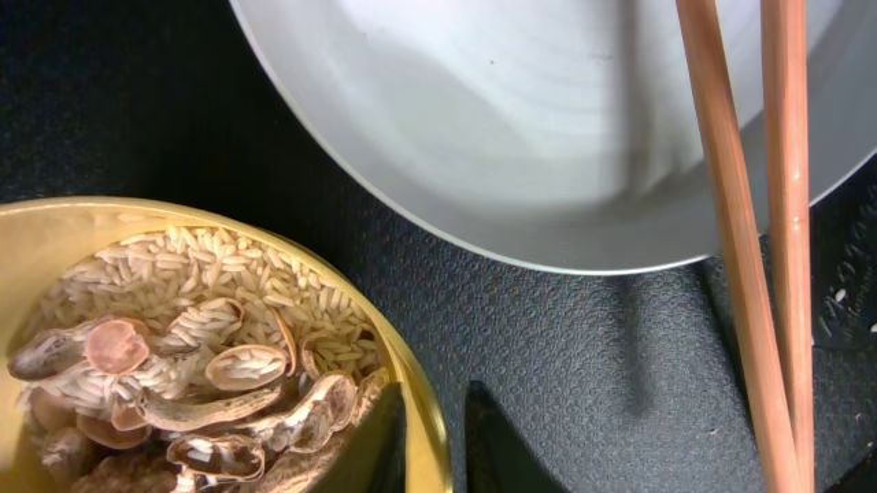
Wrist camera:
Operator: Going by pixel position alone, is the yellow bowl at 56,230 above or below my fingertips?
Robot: above
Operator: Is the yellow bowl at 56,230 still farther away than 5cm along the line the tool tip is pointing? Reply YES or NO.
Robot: NO
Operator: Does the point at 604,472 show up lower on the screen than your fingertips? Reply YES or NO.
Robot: YES
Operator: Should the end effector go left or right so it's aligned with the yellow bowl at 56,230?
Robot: left
